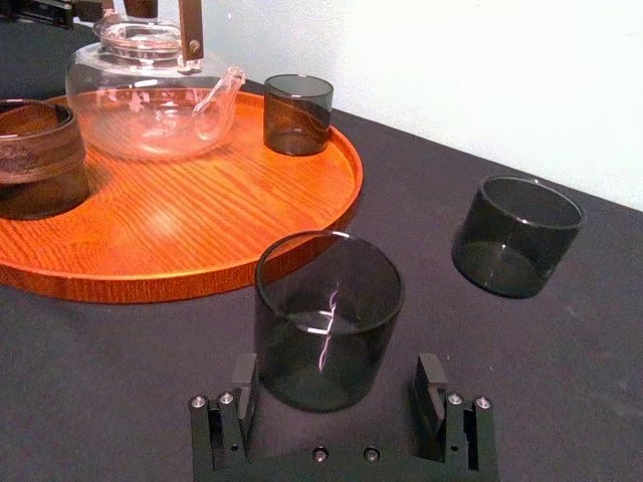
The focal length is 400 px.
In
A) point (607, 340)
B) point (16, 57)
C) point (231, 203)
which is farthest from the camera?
point (16, 57)

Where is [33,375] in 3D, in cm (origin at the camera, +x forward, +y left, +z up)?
(18.1, 13.4, -5.9)

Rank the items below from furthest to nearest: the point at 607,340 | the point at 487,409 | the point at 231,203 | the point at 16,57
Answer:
the point at 16,57 > the point at 231,203 > the point at 607,340 > the point at 487,409

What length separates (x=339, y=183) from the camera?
0.35 m

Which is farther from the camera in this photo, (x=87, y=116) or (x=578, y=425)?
(x=87, y=116)

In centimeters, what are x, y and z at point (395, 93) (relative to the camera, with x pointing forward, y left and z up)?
(48.1, -8.7, 18.7)

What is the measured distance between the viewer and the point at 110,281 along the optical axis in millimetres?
209

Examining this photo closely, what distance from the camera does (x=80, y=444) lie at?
15.9cm

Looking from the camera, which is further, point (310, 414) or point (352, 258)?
point (352, 258)

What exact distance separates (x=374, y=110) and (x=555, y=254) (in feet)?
1.09

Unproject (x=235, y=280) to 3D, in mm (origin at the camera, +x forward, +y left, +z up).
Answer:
(234, 52, -20)

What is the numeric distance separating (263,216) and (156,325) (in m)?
0.12

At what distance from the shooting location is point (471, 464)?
13.8 cm

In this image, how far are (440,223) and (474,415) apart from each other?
201 mm

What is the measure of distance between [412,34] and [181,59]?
26.2cm

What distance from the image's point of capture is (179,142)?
1.088 ft

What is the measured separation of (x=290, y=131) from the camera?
37.1 centimetres

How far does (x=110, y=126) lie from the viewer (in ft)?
1.04

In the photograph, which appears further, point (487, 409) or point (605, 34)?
point (605, 34)

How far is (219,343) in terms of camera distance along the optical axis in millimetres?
206

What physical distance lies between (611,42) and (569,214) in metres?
0.20

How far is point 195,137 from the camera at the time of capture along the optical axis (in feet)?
1.10

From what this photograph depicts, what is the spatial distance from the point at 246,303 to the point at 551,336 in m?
0.18
